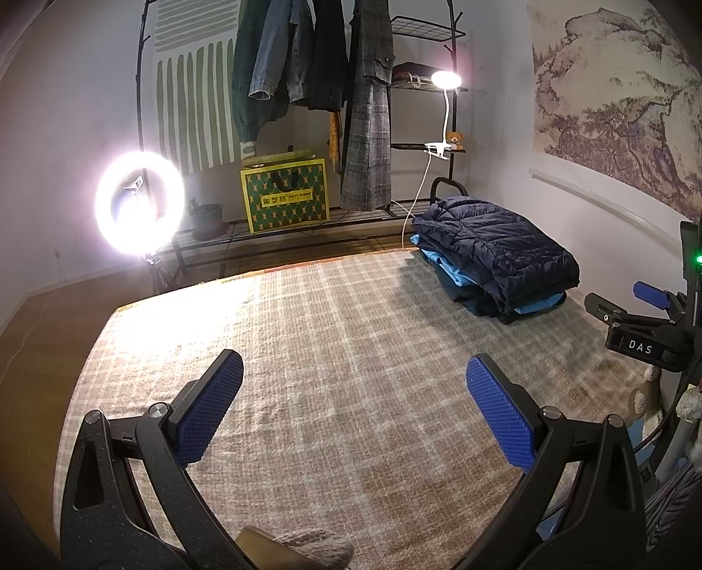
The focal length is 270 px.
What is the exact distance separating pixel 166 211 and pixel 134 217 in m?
0.100

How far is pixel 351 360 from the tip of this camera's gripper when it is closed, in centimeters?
28.0

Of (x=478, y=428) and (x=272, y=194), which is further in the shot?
(x=272, y=194)

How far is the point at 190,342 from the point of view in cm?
43.6

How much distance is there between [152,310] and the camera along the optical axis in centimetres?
52.4

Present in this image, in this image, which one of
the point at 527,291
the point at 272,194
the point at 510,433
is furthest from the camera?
the point at 272,194

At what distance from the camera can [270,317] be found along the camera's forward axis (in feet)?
1.611

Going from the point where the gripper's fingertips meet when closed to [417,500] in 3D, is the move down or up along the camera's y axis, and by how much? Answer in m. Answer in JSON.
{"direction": "down", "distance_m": 0.202}

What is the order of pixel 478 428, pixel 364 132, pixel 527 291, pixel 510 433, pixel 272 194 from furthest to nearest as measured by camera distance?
pixel 272 194, pixel 364 132, pixel 527 291, pixel 478 428, pixel 510 433

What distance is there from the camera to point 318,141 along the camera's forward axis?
1.113 meters

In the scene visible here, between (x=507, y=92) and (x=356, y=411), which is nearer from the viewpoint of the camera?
(x=356, y=411)

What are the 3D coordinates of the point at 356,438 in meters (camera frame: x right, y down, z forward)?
(0.004, 0.192, 0.287)

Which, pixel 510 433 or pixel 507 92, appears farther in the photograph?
pixel 507 92

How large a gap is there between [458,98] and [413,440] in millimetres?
1732

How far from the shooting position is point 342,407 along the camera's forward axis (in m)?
0.328

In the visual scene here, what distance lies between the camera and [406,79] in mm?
854

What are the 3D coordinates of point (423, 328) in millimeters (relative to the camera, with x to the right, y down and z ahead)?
(122, 84, 449)

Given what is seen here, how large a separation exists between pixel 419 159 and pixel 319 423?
1566mm

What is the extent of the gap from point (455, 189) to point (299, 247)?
2.932 feet

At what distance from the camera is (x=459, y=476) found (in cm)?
22.9

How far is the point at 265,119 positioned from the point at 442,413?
91.3cm

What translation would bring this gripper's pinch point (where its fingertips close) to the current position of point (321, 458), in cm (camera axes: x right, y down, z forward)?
(-3.6, 17.3, 13.3)

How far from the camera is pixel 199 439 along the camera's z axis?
0.217ft

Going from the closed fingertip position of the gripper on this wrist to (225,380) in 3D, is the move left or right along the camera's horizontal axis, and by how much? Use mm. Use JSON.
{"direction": "left", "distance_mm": 48}

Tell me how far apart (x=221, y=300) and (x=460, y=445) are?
525mm

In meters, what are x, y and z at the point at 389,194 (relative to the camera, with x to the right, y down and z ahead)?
(0.154, -0.356, 1.086)

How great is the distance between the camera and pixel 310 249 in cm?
139.6
